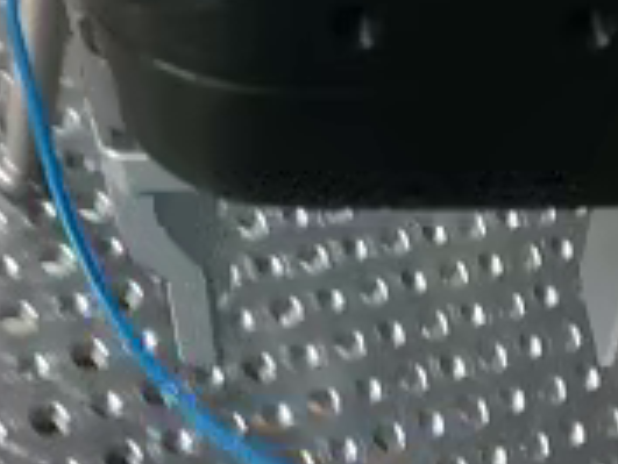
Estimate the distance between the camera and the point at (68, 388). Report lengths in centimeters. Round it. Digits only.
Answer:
26
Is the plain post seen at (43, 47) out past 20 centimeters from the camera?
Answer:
yes
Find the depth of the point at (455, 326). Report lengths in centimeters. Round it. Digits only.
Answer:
31
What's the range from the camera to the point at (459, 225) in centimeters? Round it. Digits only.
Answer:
33
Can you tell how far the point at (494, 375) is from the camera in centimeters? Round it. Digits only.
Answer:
31
